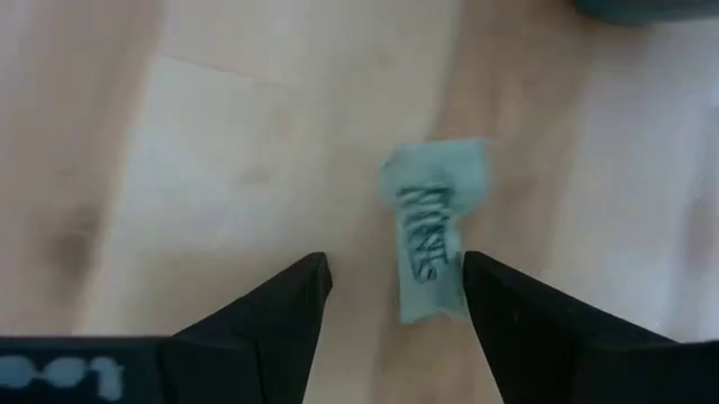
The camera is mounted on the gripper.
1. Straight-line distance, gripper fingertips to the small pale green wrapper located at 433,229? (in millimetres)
17 millimetres
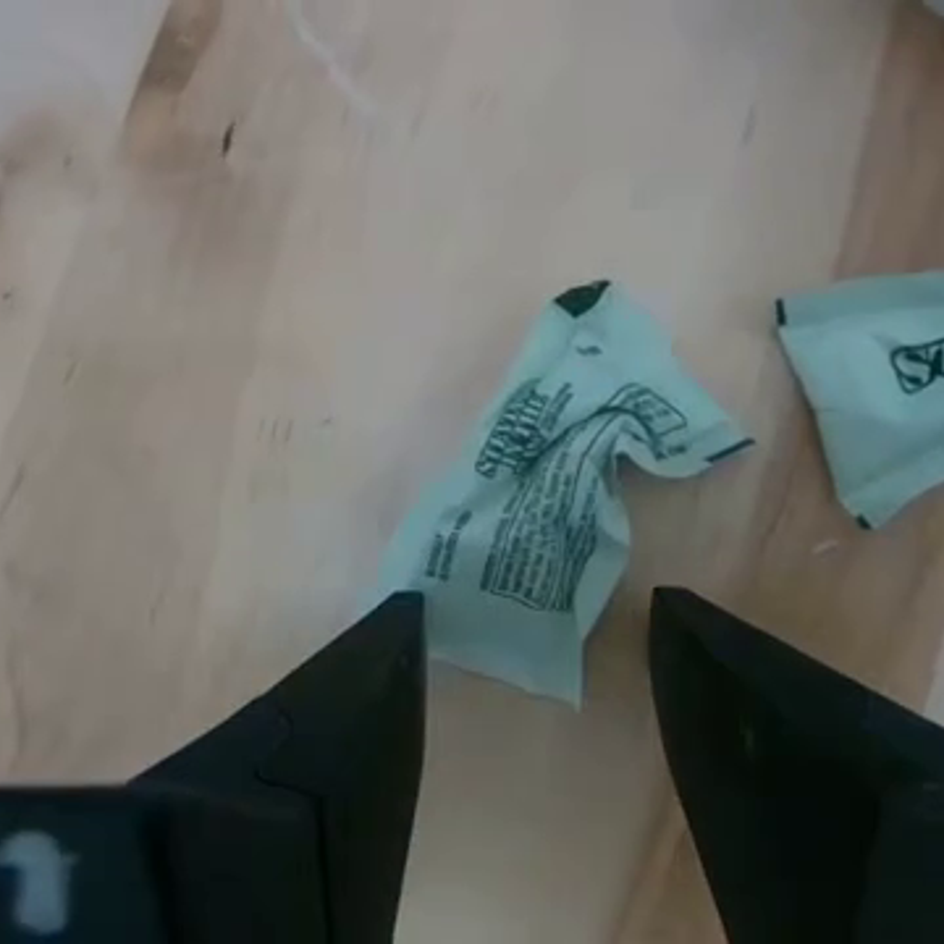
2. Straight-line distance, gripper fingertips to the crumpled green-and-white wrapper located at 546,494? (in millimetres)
19 millimetres
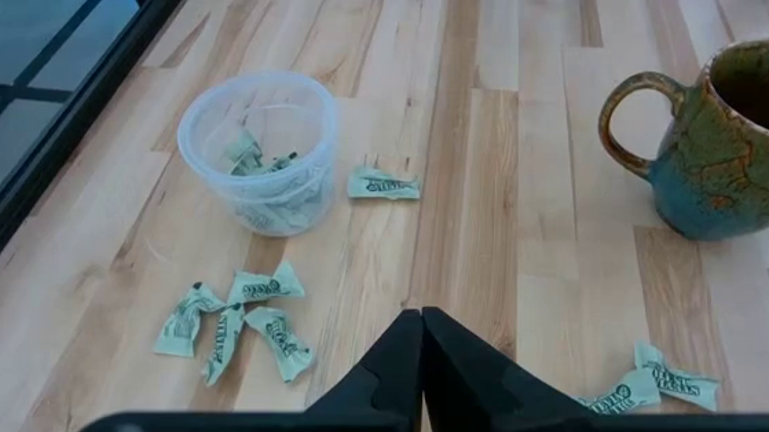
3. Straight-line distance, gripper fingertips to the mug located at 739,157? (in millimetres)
251 millimetres
